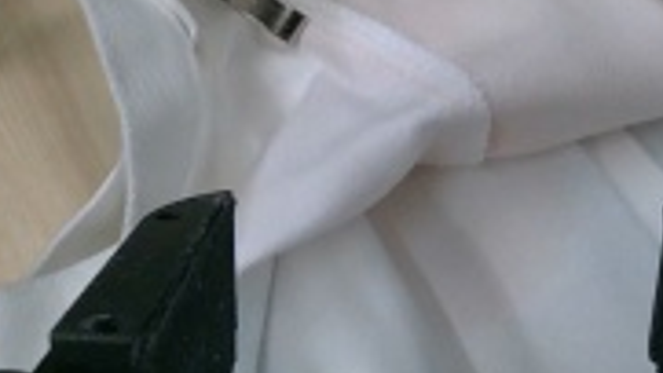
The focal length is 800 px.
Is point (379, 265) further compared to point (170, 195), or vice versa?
point (379, 265)

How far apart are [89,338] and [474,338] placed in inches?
5.20

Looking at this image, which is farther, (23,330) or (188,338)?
(23,330)

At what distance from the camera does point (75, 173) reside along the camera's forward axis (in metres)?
0.220

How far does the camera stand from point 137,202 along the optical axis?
0.145 m

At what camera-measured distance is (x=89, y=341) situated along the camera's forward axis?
0.069 meters

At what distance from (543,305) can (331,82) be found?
74 mm

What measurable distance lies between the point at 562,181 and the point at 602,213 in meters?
0.013

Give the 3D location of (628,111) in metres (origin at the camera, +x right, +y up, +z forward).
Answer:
(0.070, 0.018, 0.185)

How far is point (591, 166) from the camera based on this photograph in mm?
198

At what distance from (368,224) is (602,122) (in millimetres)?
60

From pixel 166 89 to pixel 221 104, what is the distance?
0.033m

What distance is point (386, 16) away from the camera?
197 millimetres

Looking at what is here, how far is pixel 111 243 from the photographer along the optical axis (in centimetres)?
16.3

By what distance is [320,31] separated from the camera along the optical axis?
0.652ft

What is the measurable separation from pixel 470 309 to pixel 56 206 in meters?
0.113

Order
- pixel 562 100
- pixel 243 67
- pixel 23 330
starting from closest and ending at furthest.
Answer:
pixel 23 330, pixel 562 100, pixel 243 67

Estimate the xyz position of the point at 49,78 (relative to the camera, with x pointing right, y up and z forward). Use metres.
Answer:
(-0.081, 0.031, 0.232)

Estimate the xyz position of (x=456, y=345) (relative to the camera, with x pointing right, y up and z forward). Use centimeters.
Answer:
(3.0, -3.8, 18.7)

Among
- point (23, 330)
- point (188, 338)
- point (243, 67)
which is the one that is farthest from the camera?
point (243, 67)

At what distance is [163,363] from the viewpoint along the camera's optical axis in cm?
7.4

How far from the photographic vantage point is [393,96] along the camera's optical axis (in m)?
0.172

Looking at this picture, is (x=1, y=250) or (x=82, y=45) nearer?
(x=1, y=250)
